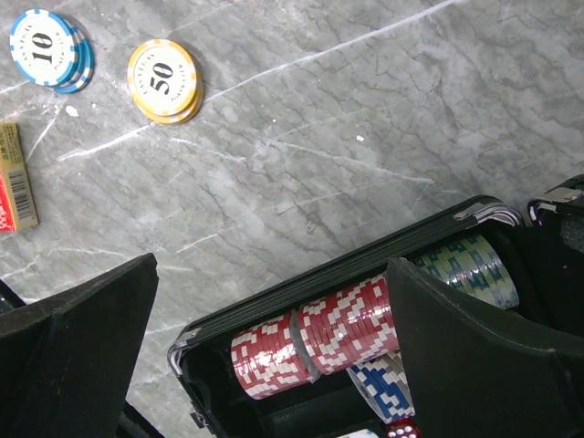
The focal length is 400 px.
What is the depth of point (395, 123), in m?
0.213
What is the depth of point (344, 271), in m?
0.212
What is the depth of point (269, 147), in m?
0.226
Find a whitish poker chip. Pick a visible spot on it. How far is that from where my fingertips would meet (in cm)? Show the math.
Where the fingertips would meet: pixel (269, 267), depth ~ 14.9 cm
Whitish poker chip: pixel (42, 41), depth ~ 21.9 cm
Forward = object depth - fingertip depth = 21.9 - 14.9 = 7.0 cm
Right of the fingertips ~ -12.9 cm
Down from the fingertips ~ -11.7 cm
Distance = sqrt(forward**2 + right**2 + down**2) = sqrt(7.0**2 + (-12.9)**2 + (-11.7)**2) = 18.8 cm
